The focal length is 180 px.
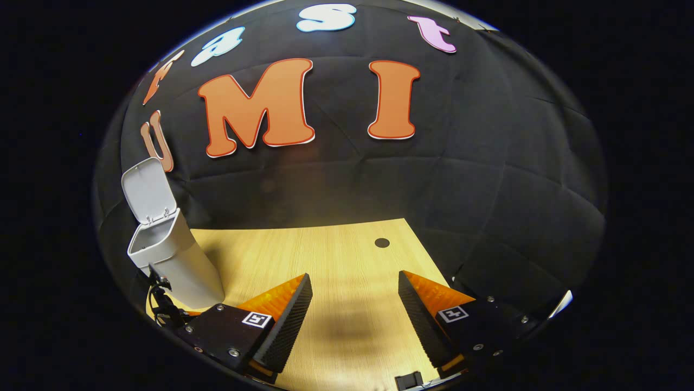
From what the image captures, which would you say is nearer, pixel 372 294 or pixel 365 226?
pixel 372 294

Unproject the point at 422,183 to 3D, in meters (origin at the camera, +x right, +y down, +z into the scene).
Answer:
(0.269, -0.068, 0.584)

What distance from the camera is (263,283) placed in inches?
14.64

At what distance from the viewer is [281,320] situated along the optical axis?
7.0 centimetres

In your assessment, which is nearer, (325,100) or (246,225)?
(325,100)

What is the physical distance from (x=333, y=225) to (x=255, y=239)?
0.289 meters

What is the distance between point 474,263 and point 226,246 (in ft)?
3.412

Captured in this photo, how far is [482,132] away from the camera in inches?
17.30

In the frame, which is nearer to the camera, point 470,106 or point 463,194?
point 470,106

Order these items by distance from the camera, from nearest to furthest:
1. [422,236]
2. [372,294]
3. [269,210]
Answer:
[372,294]
[269,210]
[422,236]

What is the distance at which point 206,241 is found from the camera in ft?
1.610

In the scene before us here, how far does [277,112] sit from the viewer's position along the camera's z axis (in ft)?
1.202

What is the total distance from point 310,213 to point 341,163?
21.8 cm

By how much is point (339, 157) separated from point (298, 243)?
330 millimetres

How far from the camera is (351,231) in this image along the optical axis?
0.592 metres

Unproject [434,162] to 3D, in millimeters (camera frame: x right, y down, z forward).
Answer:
(302, -151, 541)

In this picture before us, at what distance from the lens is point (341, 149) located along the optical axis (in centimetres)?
46.7

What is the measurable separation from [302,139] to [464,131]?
0.552 m

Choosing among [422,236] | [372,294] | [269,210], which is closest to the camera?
[372,294]

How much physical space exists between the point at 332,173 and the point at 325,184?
4.6 cm

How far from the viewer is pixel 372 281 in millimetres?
396

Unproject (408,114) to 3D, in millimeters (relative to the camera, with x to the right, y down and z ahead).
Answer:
(179, -287, 437)

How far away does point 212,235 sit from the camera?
0.523 metres
